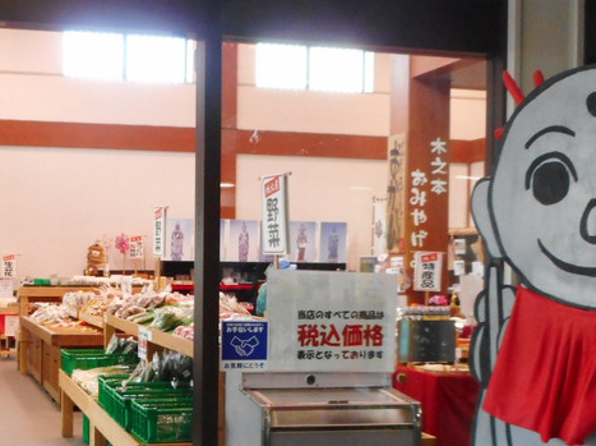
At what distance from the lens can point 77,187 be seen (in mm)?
15854

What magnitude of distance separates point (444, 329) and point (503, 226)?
1.48 m

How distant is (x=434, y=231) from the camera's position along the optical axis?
370cm

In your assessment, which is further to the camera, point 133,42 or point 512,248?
point 133,42

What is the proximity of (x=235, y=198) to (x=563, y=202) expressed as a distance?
112 cm

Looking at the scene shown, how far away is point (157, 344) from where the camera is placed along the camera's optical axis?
5.60 meters

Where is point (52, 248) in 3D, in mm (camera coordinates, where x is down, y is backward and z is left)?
(421, -15676, 4102)

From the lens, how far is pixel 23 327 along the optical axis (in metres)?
11.8

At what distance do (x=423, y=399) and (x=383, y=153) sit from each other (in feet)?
3.86

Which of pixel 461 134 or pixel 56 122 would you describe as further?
pixel 56 122

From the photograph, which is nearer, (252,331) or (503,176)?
(503,176)

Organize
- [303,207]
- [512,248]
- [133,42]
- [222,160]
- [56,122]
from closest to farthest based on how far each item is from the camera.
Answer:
[512,248], [222,160], [303,207], [56,122], [133,42]

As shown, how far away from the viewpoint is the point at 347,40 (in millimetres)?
3062

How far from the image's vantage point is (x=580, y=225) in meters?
2.31

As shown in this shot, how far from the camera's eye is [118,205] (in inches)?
631

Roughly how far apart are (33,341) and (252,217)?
8.34 m

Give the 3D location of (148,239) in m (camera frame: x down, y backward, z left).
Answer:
(0.28, -15.94, 2.52)

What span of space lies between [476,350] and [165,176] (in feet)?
46.3

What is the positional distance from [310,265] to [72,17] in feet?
4.35

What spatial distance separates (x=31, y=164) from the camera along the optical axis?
15.6 metres

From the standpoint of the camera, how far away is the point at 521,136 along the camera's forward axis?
2433 mm

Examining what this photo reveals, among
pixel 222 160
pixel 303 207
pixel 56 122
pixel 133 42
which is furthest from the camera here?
pixel 133 42

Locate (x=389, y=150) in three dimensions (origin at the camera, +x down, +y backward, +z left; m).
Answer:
(-0.27, -3.63, -0.33)
